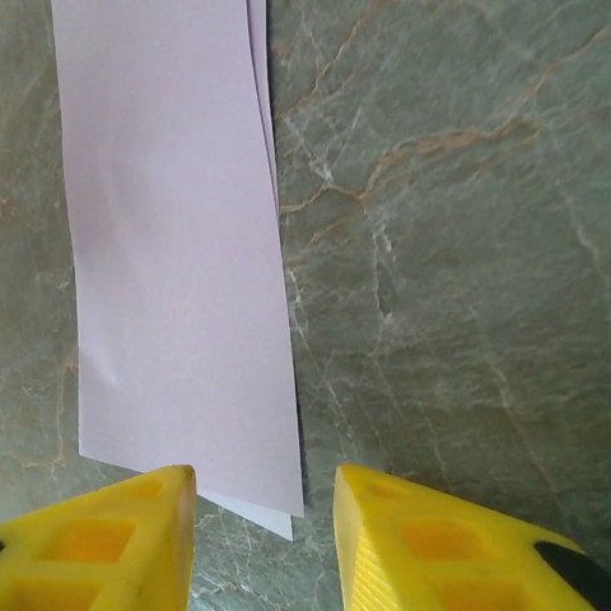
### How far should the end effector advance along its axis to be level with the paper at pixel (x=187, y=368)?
approximately 1.9 in

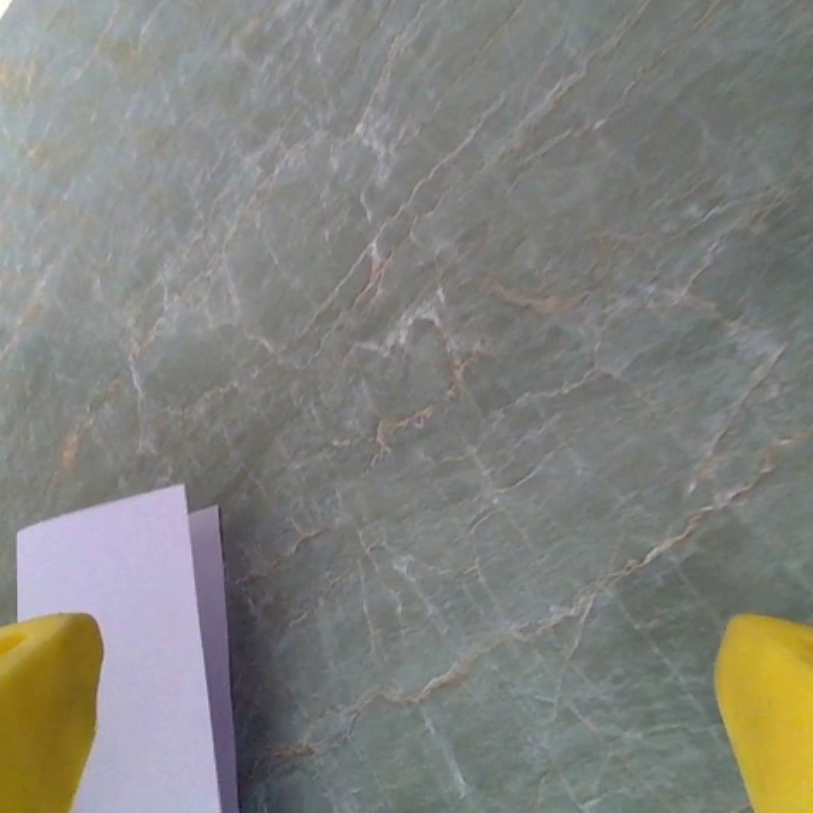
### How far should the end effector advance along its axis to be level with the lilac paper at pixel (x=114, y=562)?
approximately 3.9 in

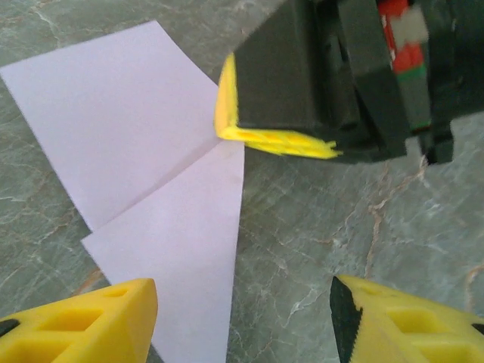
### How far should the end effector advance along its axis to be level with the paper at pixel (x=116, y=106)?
approximately 4.5 in

